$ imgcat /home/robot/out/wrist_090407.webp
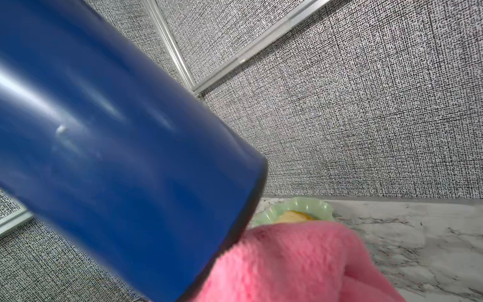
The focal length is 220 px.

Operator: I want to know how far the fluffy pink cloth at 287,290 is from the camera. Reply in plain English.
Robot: The depth is 55 mm.
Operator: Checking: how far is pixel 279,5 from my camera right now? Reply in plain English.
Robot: Roughly 534 mm.
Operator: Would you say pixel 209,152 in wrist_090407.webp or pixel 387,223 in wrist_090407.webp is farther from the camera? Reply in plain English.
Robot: Pixel 387,223 in wrist_090407.webp is more distant.
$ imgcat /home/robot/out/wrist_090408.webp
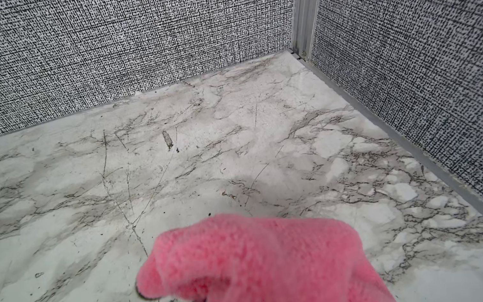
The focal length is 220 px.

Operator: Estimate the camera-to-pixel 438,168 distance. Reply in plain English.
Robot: Looks like 317 mm.
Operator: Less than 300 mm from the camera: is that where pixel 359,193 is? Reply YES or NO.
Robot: YES
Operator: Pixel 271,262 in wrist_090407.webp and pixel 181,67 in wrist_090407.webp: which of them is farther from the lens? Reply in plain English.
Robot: Pixel 181,67 in wrist_090407.webp is the farther one.
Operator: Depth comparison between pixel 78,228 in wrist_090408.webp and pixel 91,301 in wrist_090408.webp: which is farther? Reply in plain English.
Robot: Looks like pixel 78,228 in wrist_090408.webp.
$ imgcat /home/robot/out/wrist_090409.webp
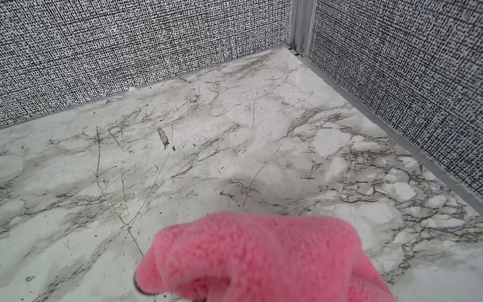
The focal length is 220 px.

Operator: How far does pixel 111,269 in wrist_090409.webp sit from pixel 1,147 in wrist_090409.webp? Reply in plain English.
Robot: Looks like 316 mm.
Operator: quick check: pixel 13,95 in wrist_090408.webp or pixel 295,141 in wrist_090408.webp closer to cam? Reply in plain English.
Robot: Pixel 295,141 in wrist_090408.webp sits closer.
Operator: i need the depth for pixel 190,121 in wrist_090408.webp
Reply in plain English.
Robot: Estimated at 364 mm.
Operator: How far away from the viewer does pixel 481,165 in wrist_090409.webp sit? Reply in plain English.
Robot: It's 285 mm away.
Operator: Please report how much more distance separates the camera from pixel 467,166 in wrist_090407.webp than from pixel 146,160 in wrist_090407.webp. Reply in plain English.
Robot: Approximately 370 mm.
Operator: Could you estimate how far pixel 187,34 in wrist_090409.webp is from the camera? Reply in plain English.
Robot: Roughly 399 mm from the viewpoint.
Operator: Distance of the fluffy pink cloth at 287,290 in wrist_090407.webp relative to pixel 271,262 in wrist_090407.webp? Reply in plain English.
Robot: Looks like 7 mm.
